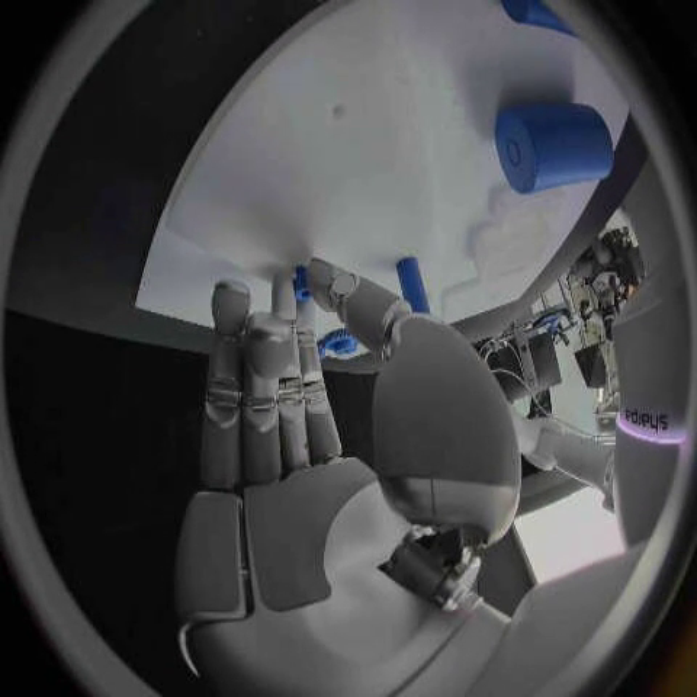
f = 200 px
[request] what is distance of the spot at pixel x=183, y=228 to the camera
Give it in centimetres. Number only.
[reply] 7.6
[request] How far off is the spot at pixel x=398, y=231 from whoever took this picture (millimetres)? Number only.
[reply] 111
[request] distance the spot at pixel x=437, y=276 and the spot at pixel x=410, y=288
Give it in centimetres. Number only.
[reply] 7.7
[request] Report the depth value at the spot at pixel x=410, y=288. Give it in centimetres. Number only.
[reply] 12.4
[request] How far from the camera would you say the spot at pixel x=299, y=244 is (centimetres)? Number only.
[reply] 10.7
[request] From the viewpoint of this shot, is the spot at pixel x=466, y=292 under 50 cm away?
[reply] Yes.
